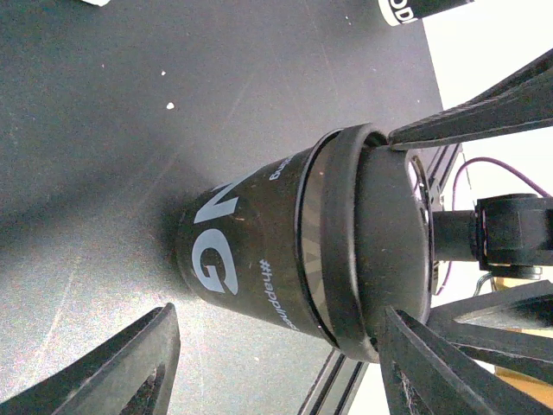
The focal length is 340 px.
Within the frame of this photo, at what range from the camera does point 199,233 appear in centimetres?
14.7

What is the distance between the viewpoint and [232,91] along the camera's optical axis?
0.709 feet

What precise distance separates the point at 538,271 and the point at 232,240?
0.35 m

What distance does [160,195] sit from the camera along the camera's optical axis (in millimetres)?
175

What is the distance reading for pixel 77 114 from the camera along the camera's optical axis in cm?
14.7

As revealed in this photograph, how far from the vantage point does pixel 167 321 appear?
87mm

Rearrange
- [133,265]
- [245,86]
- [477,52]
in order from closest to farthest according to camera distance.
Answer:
[133,265]
[245,86]
[477,52]

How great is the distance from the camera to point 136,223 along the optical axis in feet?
0.54

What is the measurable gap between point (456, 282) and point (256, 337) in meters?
0.47

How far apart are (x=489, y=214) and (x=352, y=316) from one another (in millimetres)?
330

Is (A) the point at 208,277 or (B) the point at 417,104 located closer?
(A) the point at 208,277

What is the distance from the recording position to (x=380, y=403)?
339 mm

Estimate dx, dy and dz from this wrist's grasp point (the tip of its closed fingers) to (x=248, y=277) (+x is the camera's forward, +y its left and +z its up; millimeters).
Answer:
(27, 11, 9)

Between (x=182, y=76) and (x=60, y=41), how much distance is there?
0.06 m

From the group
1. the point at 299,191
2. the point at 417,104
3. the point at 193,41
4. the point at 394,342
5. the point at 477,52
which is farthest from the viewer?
the point at 477,52

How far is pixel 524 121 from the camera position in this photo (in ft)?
0.30

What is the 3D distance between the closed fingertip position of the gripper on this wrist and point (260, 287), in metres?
0.03

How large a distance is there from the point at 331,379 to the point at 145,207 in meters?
0.21

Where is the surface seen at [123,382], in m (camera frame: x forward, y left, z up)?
(0.064, 0.029, -0.033)

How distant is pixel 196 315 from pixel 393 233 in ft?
0.42

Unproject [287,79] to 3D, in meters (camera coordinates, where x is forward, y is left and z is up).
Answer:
(0.259, -0.007, 0.100)

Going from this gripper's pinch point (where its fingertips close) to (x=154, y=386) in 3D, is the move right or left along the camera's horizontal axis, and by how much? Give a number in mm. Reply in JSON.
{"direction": "left", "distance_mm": 30}

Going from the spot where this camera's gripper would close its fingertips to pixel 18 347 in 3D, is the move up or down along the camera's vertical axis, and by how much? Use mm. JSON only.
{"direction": "down", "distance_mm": 19}

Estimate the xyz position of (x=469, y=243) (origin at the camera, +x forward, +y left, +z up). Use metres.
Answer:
(0.375, -0.214, -0.037)

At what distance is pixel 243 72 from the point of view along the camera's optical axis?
0.22 m

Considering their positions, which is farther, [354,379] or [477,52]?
[477,52]

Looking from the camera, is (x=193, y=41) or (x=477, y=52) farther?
(x=477, y=52)
